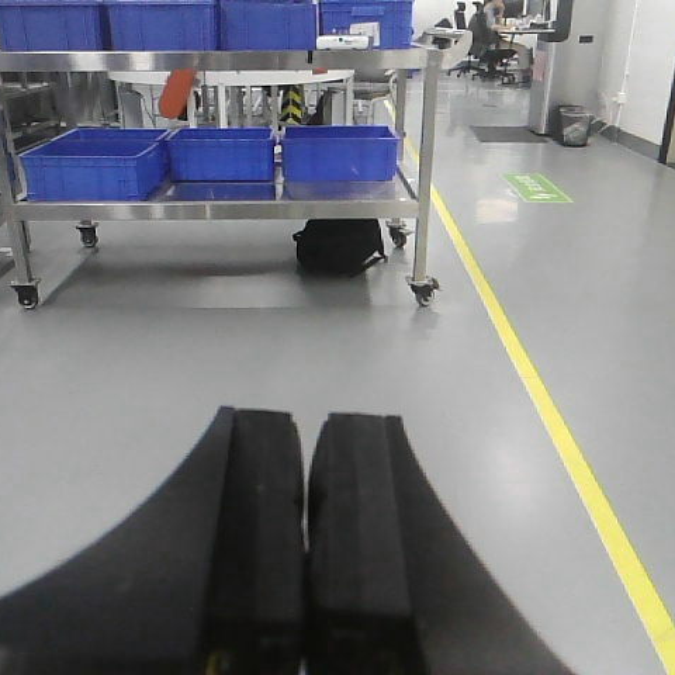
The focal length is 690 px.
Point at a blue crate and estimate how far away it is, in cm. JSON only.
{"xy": [87, 165], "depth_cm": 236.6}
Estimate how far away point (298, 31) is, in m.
2.287
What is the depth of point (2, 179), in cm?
232.1
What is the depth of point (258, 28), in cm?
227.9
